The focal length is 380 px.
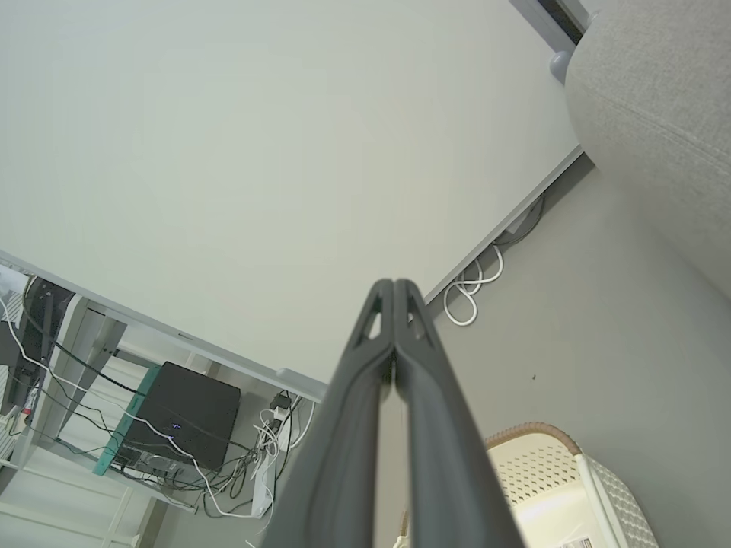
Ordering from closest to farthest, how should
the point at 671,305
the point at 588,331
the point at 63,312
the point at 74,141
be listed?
the point at 671,305 < the point at 588,331 < the point at 74,141 < the point at 63,312

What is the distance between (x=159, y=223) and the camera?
0.767 m

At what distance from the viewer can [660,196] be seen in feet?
0.852

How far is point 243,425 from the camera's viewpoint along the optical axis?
1.985 m

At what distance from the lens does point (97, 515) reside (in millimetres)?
2211

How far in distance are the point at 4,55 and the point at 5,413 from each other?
113.2cm

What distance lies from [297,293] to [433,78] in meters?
0.532

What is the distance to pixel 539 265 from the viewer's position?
0.725 metres

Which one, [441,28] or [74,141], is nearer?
[441,28]

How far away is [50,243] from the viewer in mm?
789

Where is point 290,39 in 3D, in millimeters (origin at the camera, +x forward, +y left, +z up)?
(583, 117, 366)

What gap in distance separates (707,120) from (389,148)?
0.531m

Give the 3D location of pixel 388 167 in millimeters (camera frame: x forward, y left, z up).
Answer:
(702, -43, 203)

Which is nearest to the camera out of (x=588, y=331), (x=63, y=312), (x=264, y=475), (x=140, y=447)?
(x=588, y=331)

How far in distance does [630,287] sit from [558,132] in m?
0.317

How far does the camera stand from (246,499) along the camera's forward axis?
1.433 metres

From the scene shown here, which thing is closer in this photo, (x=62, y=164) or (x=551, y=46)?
(x=551, y=46)

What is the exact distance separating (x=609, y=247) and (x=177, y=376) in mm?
2166

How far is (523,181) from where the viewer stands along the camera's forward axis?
721 mm

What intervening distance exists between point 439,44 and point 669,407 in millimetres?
616

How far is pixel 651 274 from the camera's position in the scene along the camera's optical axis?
519mm

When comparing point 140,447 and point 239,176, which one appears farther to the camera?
point 140,447

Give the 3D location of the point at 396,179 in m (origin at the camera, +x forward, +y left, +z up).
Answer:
(0.717, -0.059, 0.184)
